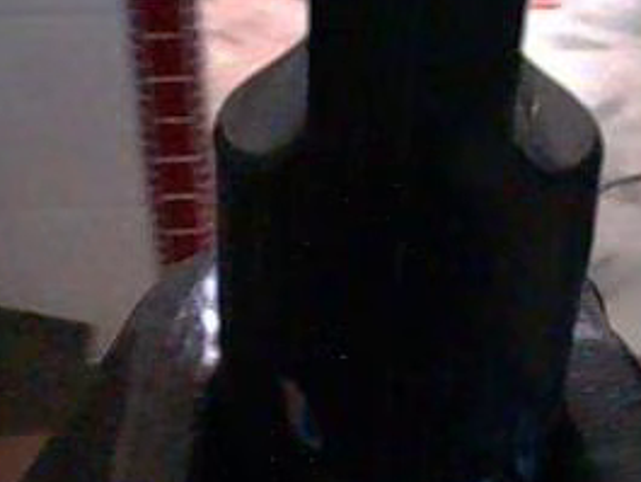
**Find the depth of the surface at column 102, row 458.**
6.4 cm

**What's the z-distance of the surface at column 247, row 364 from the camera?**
6.4 cm

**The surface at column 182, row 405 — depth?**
6.7 cm

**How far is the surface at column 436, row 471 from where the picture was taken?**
6.2 cm

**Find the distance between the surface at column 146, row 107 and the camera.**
106.0 cm

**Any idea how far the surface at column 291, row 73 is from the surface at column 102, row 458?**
2.8 cm

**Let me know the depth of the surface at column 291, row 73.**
6.3 cm

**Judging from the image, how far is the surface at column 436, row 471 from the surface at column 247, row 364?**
1.4 cm

